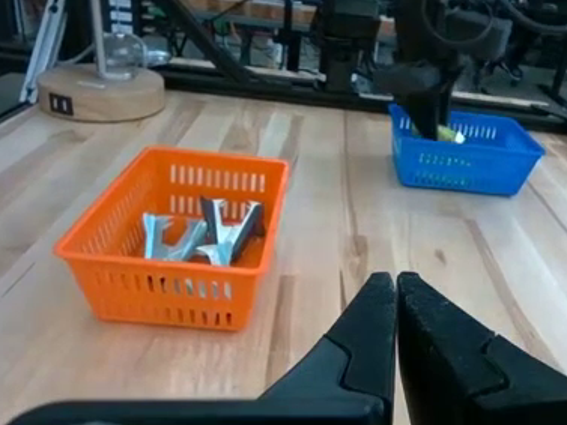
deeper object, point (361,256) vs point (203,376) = point (361,256)
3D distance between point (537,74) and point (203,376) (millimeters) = 4680
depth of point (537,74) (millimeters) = 4111
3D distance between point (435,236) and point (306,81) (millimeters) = 417
